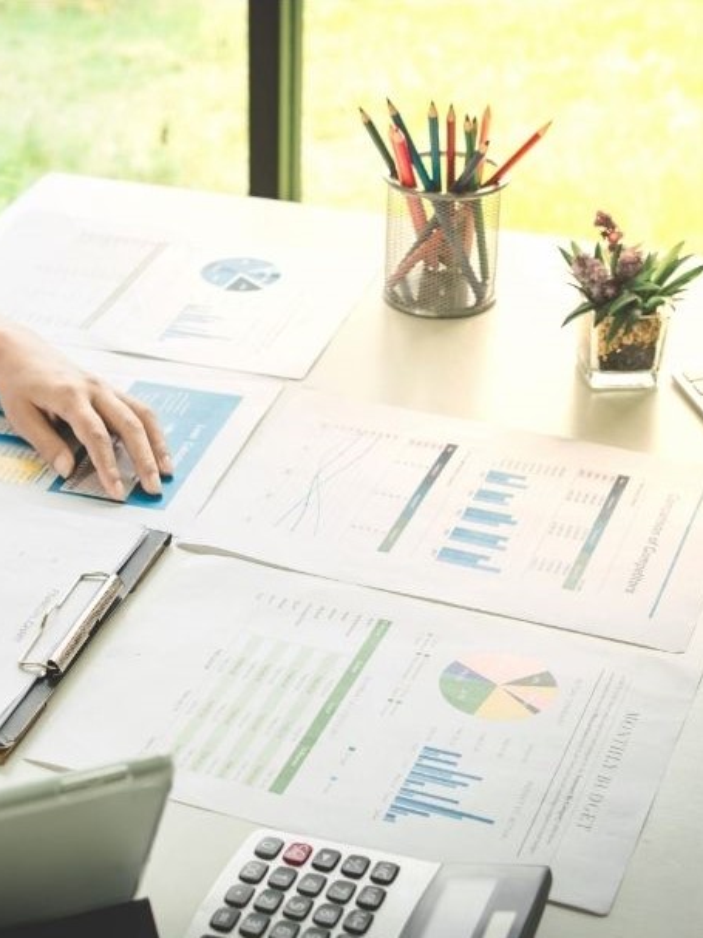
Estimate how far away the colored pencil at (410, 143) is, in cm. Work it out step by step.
Opposite edges: (386, 97), (430, 189)
Actual span across the line of sight: about 9.4 cm
Span in pixels = sqrt((430 - 386)^2 + (189 - 97)^2) = 102 px
Focal length: about 1600 px
Depth = focal length * actual span / span in pixels = 1600 * 9.4 / 102 = 147.5 cm
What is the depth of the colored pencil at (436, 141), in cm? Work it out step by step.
Opposite edges: (431, 102), (438, 190)
Actual span across the line of sight: about 8.2 cm
Span in pixels = sqrt((438 - 431)^2 + (190 - 102)^2) = 88 px
Depth = focal length * actual span / span in pixels = 1600 * 8.2 / 88 = 149.1 cm
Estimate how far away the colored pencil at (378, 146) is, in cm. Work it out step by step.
Opposite edges: (359, 107), (397, 180)
Actual span across the line of sight: about 7.7 cm
Span in pixels = sqrt((397 - 359)^2 + (180 - 107)^2) = 82 px
Depth = focal length * actual span / span in pixels = 1600 * 7.7 / 82 = 150.2 cm
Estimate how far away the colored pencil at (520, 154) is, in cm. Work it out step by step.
Opposite edges: (552, 121), (486, 187)
Actual span across the line of sight: about 8.5 cm
Span in pixels = sqrt((552 - 486)^2 + (187 - 121)^2) = 93 px
Depth = focal length * actual span / span in pixels = 1600 * 8.5 / 93 = 146.2 cm
